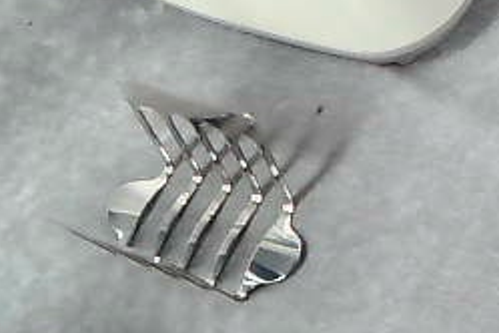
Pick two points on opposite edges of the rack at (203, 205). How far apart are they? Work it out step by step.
Actual size ~ 9.1 cm
Edges: (177, 276), (241, 115)
Size in pixels = sqrt((241 - 177)**2 + (276 - 115)**2) = 173 px
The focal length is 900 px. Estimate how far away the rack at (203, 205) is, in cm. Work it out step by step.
Distance = focal length * actual size / size in pixels = 900 * 9.1 / 173 = 47.3 cm
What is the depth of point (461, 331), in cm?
37.6
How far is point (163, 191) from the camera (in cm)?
45.7
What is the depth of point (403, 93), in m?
0.44
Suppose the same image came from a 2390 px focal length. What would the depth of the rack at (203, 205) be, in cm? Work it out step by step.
Distance = focal length * actual size / size in pixels = 2390 * 9.1 / 173 = 125.7 cm
